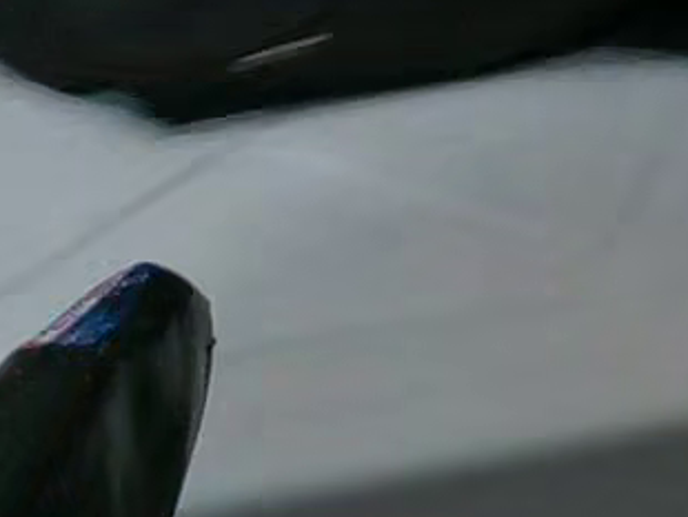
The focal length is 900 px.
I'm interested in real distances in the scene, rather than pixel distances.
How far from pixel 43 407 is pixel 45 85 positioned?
0.756 ft

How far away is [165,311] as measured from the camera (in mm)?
91

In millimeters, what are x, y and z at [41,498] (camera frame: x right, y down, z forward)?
(-21, 17, 64)

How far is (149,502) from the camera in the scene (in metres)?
0.09

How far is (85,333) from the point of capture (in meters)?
0.08

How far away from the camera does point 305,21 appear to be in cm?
28.3

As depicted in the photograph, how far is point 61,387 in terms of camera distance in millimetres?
72

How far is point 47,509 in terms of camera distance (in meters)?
0.06

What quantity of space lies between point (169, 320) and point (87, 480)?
2.4 centimetres

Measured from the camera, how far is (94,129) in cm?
26.1

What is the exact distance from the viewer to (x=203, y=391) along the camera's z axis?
0.11m

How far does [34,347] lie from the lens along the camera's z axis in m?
0.08

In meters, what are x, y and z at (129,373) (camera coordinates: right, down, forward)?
(-0.018, 0.010, 0.079)

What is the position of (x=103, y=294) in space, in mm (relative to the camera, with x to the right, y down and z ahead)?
(-27, 4, 102)
